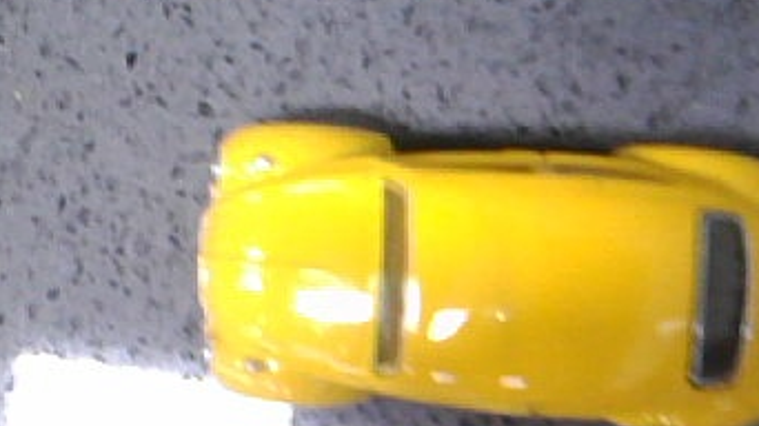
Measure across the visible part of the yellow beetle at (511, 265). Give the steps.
True size ≈ 4.1 cm
Edges: (500, 411), (520, 150)
Size in the image = √((520 - 500)² + (411 - 150)²) = 262 px
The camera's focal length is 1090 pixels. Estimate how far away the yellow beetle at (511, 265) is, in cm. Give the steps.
Depth = focal length × true size / size in the image = 1090 × 4.1 / 262 = 17.1 cm
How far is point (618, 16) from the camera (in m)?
0.196
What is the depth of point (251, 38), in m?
0.202
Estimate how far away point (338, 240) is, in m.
0.172
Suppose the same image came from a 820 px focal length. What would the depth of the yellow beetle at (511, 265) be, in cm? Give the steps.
Depth = focal length × true size / size in the image = 820 × 4.1 / 262 = 12.8 cm
